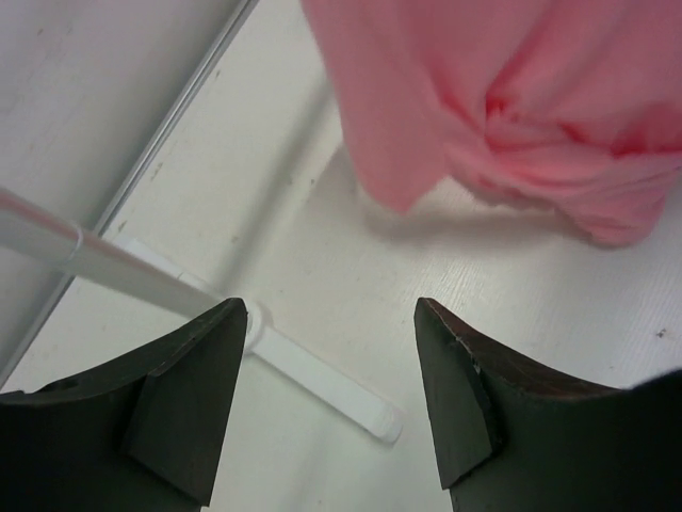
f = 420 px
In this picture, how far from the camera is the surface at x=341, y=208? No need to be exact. Approximately 46 cm
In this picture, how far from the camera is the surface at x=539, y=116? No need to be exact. Approximately 30 cm
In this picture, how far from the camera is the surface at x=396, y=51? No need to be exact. Approximately 27 cm
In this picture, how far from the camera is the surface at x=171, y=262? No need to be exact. Approximately 46 cm
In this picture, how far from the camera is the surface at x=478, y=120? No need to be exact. Approximately 31 cm
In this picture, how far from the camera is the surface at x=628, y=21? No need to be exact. Approximately 25 cm
